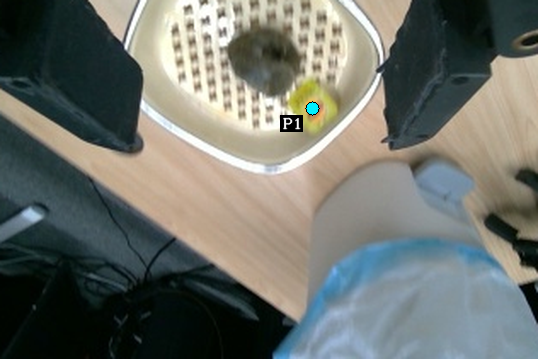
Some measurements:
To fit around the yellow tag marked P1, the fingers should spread 3 centimeters.
